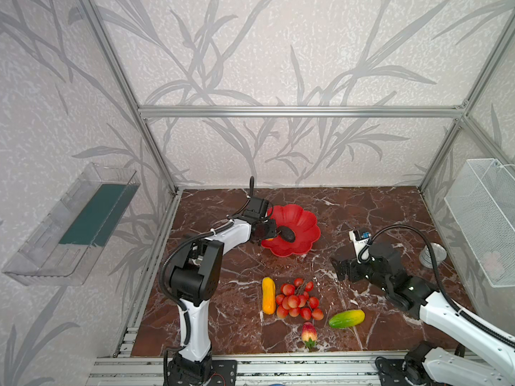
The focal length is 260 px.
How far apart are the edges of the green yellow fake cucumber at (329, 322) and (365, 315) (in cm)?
11.9
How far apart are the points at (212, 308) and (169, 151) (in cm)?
67.3
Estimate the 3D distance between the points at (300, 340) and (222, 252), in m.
0.442
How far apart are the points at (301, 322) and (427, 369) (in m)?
0.366
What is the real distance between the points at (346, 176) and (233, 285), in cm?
70.9
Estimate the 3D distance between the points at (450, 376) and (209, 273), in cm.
57.7
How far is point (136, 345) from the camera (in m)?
0.810
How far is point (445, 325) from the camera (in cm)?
51.7
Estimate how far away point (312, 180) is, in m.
1.254
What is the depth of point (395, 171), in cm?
122.2
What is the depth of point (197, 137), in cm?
106.9
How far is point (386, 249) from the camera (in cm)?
61.4
